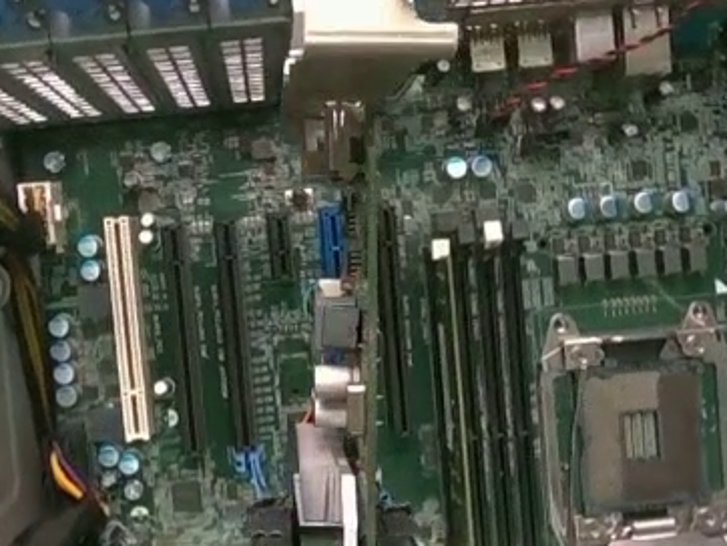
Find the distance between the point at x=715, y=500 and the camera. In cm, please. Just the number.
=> 32.7
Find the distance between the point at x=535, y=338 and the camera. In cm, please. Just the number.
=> 32.0
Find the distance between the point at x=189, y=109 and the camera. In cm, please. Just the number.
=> 29.8
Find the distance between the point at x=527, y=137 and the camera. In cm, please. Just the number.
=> 31.8
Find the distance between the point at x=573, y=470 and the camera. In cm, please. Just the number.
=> 32.1
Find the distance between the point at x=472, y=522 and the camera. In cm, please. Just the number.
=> 31.6
